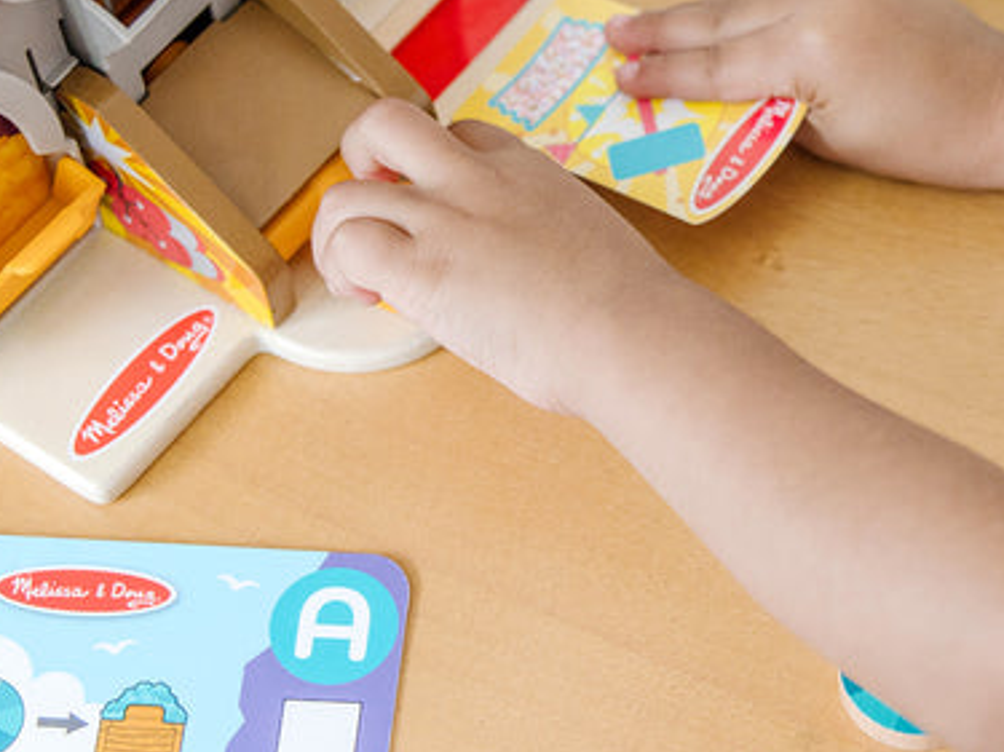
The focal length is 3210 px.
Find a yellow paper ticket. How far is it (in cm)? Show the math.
Location: (622, 124)
Endpoints: (496, 62), (761, 172)
Apparent size = √((761 - 496)² + (172 - 62)²) = 287 px
Real size ≈ 6.9 cm
Depth = focal length × real size / apparent size = 3210 × 6.9 / 287 = 77.2 cm
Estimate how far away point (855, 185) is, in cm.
78.5
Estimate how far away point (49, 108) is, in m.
0.73
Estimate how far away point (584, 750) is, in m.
0.69
